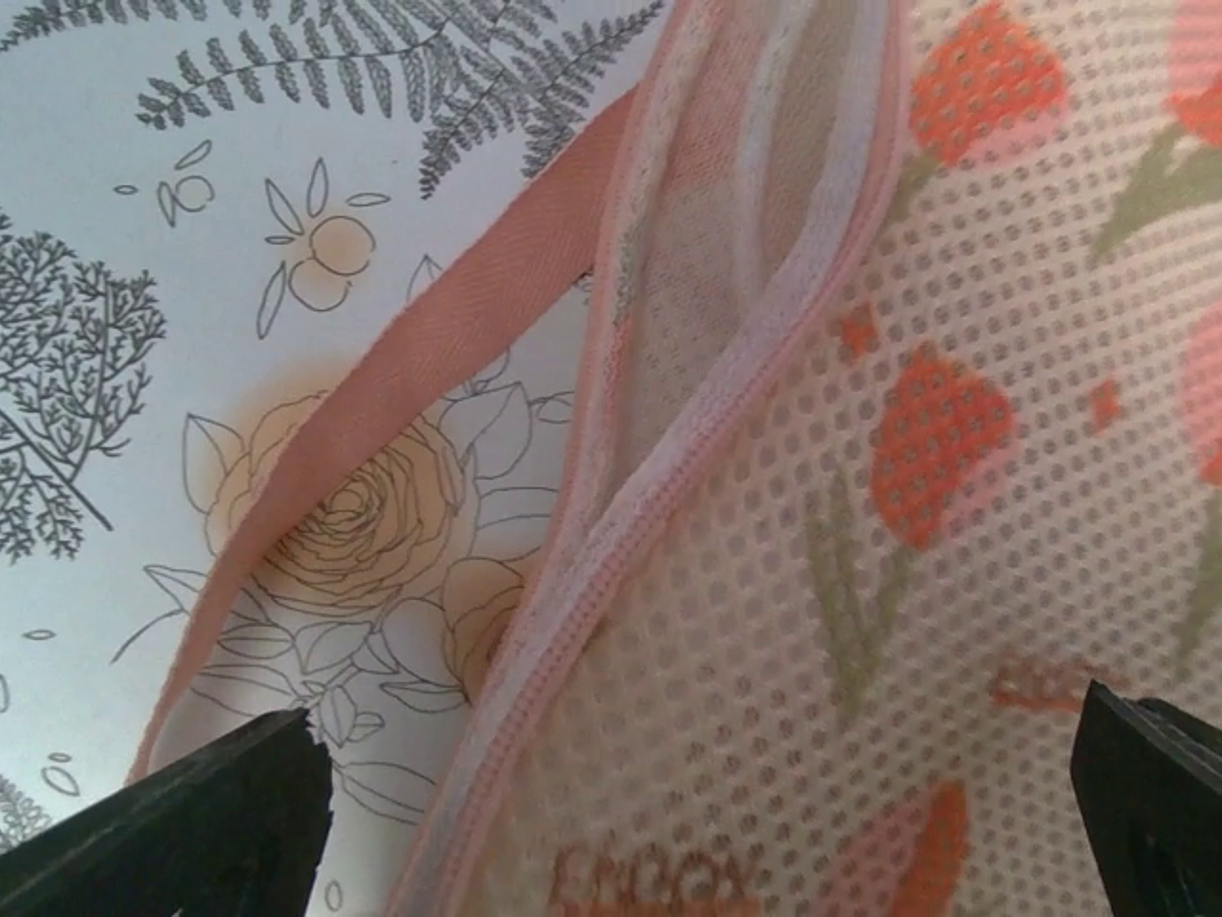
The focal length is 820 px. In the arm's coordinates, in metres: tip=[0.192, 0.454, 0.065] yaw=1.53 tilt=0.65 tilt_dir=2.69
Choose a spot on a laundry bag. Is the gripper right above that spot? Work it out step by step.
Laundry bag: pixel (1075, 440)
Where the gripper would land: (718, 757)
Gap right in the picture ≈ 0.043 m
Gap up in the picture ≈ 0.038 m
Picture right, in the arm's axes = (cos(yaw), sin(yaw)) = (cos(1.53), sin(1.53)) = (0.041, 0.999)
Picture up, in the arm's axes = (-sin(yaw), cos(yaw)) = (-0.999, 0.041)
Move = gap right * picture right + gap up * picture up = 0.043 * (0.041, 0.999) + 0.038 * (-0.999, 0.041) = (-0.036, 0.045) m
Goal = tip + move = (0.192, 0.454) + (-0.036, 0.045) = (0.156, 0.499) m
Distance to move = sqrt((-0.036)^2 + 0.045^2) = 0.058 m
Lined up (within 0.02 m)? 0.058 >= 0.02, so no
